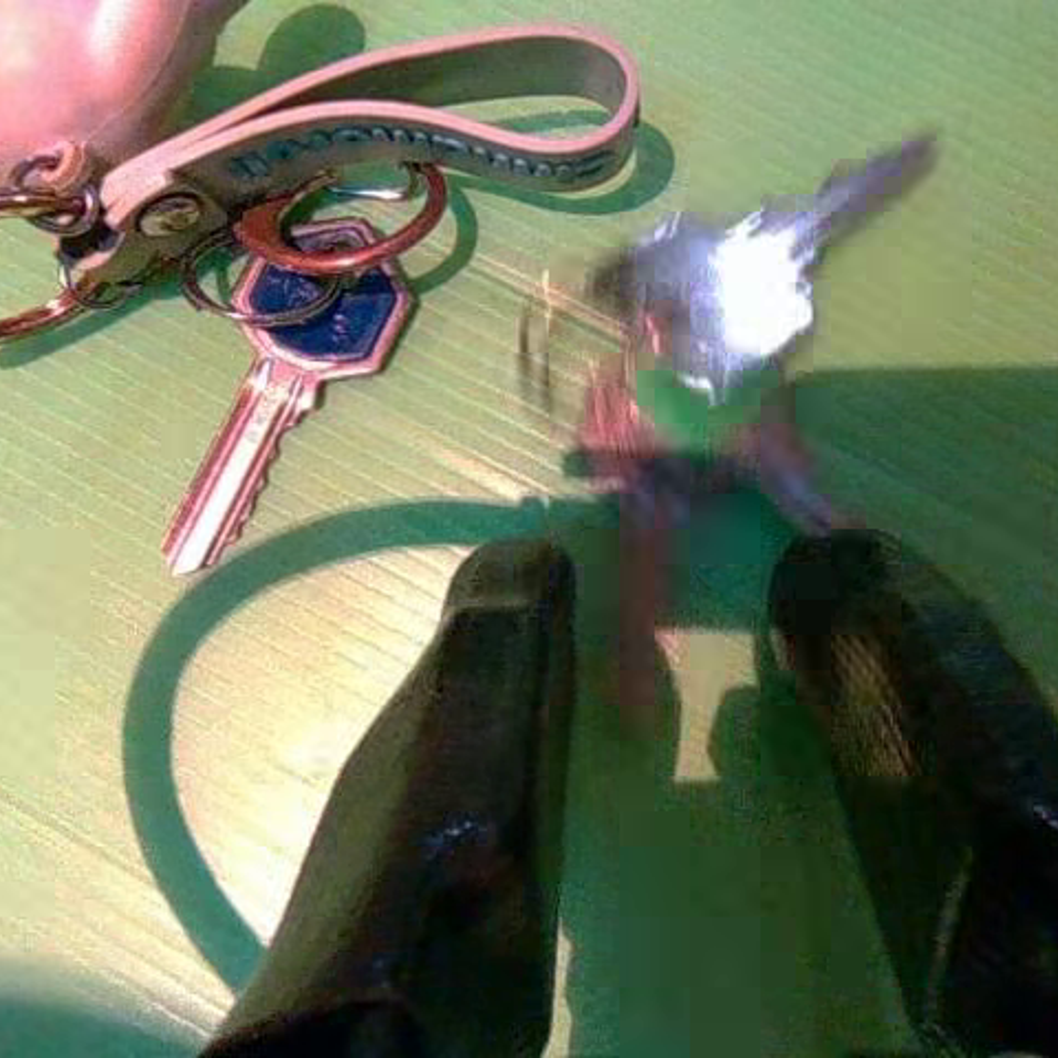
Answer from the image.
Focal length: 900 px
Q1. How long is the key blade seen at 274,397 in reality (millimetres)? Number only.
A1. 29

Q2. I'm wondering how far the strap seen at 378,104 is from the key blade seen at 274,397. (Unit: millimetres) Number only.
A2. 37

Q3. How far is the blue-headed key seen at 342,342 to the pale pink charm seen at 18,78 (millimetres)? Number only.
A3. 43

